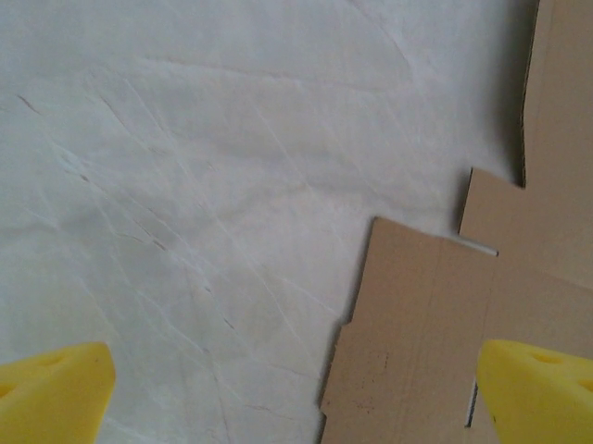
The gap between the jaw tips and the cardboard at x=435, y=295 is about 0.110 m.
